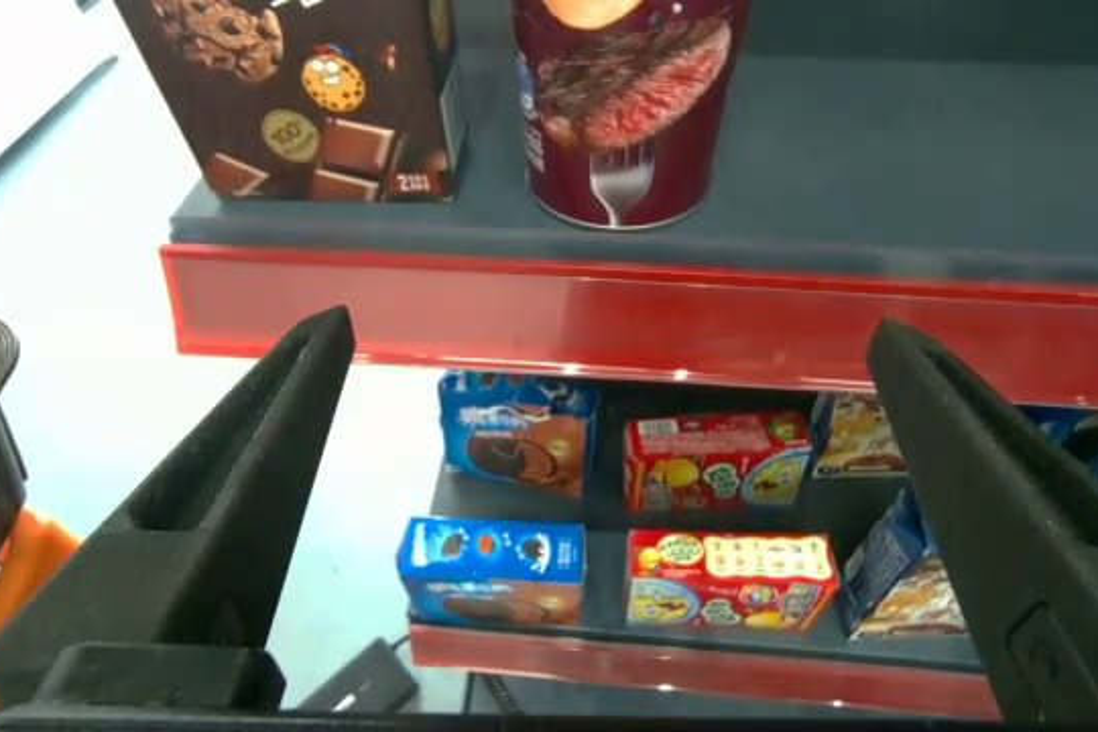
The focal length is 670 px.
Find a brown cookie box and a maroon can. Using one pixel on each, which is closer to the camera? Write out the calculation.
Brown cookie box: at (287, 141), depth ≈ 21.5 cm
Maroon can: at (623, 59), depth ≈ 17.9 cm
Compare the depths: 17.9 < 21.5
Closer to the camera: maroon can
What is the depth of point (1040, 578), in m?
0.08
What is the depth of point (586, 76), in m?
0.18
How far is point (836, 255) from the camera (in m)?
0.21
